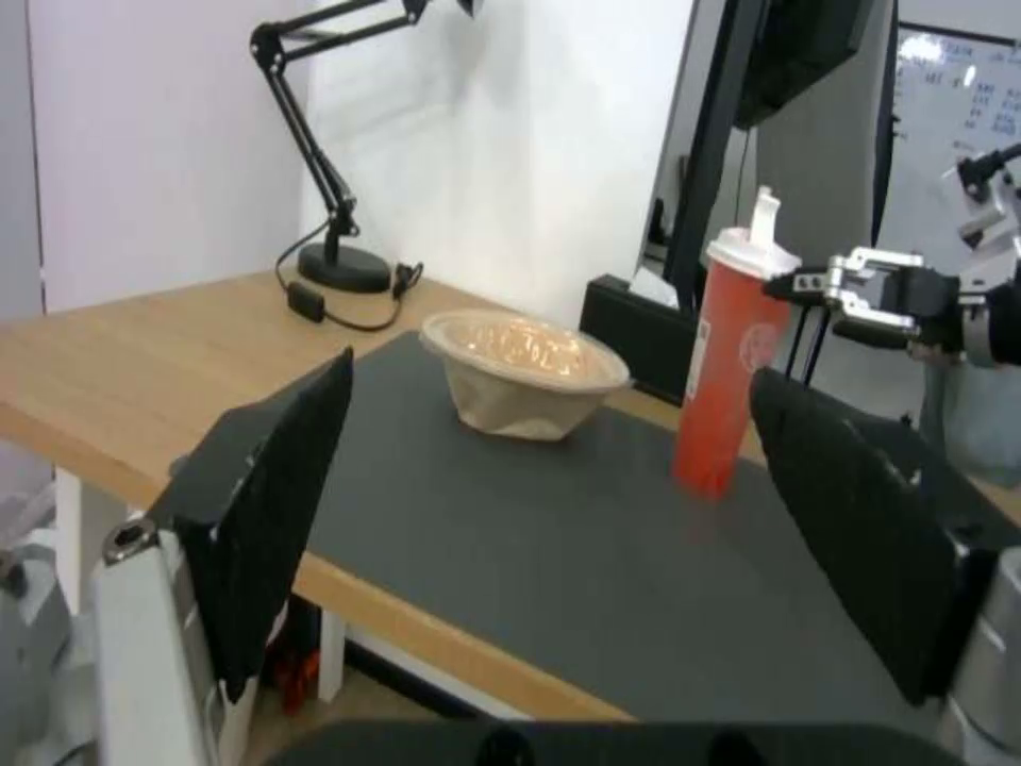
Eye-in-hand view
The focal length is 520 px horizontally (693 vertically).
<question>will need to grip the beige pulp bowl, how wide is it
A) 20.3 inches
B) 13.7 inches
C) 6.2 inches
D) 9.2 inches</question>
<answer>C) 6.2 inches</answer>
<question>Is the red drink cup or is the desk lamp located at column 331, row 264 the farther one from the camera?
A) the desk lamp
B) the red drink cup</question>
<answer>A) the desk lamp</answer>
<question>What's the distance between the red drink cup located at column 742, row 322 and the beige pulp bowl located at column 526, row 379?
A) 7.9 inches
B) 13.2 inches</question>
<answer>A) 7.9 inches</answer>
